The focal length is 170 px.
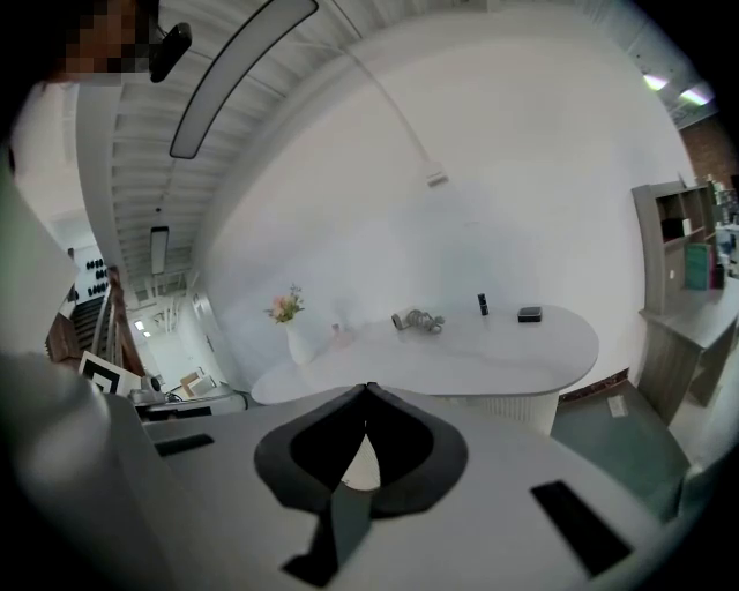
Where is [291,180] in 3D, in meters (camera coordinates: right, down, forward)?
(-0.496, -0.766, 0.956)

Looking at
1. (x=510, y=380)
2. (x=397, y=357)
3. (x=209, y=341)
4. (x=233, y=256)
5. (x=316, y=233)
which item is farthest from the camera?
(x=209, y=341)

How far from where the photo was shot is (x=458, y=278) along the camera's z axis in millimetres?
716

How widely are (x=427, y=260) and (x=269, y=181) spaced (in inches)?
48.48

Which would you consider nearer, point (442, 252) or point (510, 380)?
point (510, 380)

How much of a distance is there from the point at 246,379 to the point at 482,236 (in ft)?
9.860

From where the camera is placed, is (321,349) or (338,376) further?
(321,349)

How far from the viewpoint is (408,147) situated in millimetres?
649

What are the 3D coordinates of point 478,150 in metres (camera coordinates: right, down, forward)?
(0.470, -0.627, 0.533)

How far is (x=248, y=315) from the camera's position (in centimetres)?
155.6

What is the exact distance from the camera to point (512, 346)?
323mm

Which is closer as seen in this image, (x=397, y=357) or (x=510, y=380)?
(x=510, y=380)

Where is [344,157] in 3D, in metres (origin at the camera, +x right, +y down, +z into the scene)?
(-0.124, -0.756, 0.783)

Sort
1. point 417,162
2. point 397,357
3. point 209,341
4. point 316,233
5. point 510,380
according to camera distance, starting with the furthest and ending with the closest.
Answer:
point 209,341 > point 316,233 > point 417,162 > point 397,357 > point 510,380

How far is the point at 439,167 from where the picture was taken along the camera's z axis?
616 millimetres

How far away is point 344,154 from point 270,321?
53.69 inches

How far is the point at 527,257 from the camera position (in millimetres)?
566

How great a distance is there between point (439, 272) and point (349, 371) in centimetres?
56.0

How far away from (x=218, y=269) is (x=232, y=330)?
30.30 inches

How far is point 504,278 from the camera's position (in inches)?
24.78

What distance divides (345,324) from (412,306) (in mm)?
431

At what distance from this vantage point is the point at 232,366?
2239mm

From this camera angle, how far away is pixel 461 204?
2.083ft
